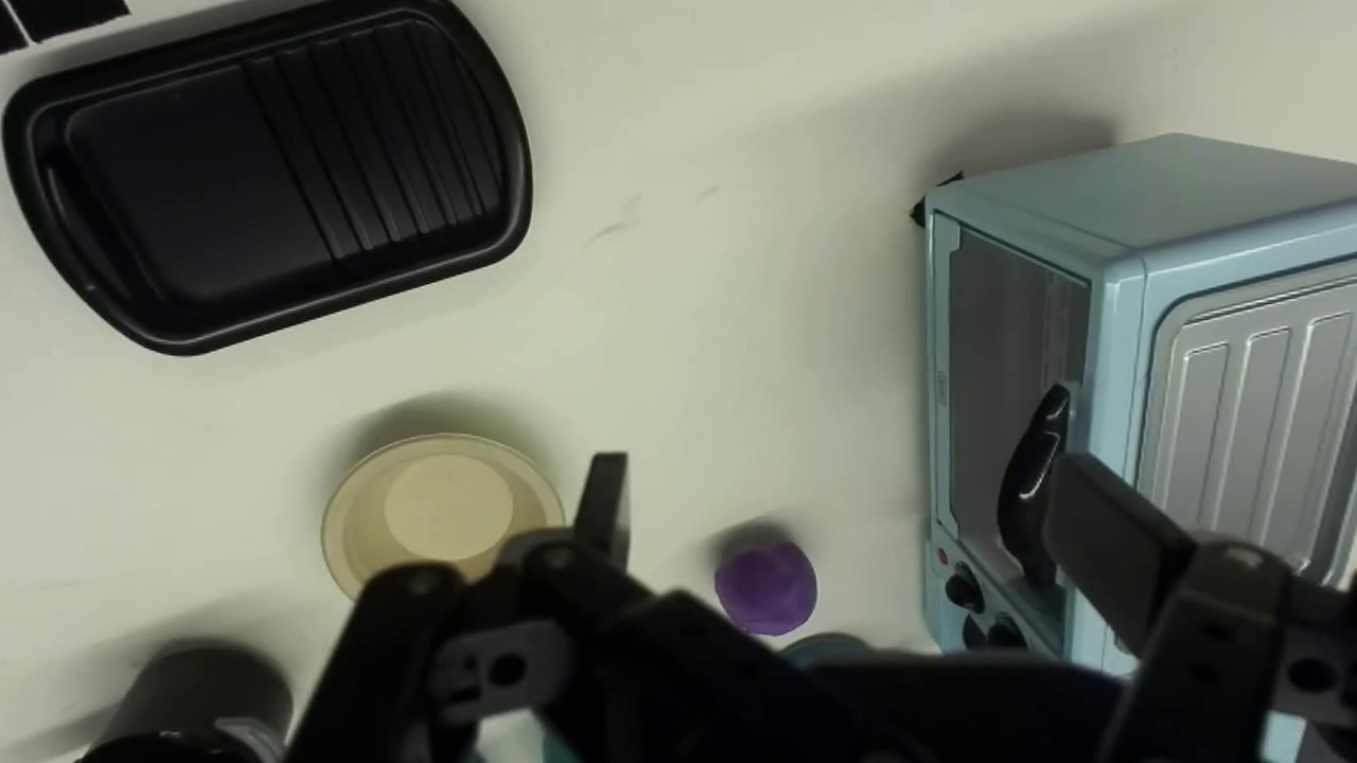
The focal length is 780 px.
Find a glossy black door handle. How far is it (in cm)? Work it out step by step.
Position in the image: (1024, 497)
Endpoints: (1023, 573), (1038, 405)
Size in pixels = √((1038 − 1023)² + (573 − 405)²) = 169 px
Physical size ≈ 10.1 cm
Depth = focal length × physical size ÷ size in pixels = 780 × 10.1 ÷ 169 = 46.6 cm
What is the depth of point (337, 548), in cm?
51.2
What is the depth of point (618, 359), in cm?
53.8
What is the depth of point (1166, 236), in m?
0.380
